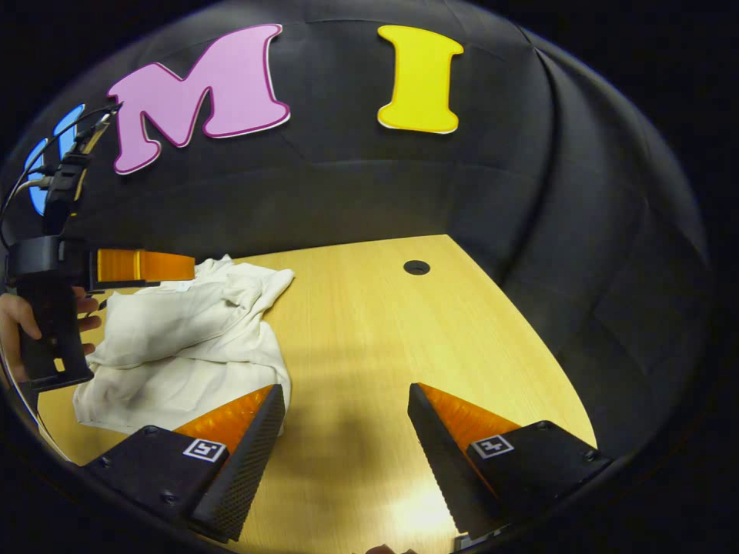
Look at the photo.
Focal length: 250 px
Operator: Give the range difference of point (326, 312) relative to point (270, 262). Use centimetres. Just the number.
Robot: -13.4
